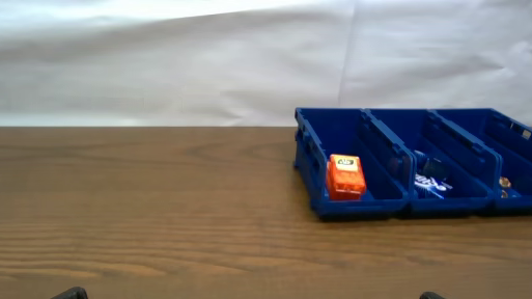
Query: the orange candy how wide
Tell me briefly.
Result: Maybe 41 millimeters.
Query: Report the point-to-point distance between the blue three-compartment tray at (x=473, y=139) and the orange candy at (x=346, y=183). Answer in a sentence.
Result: It's about 163 millimeters.
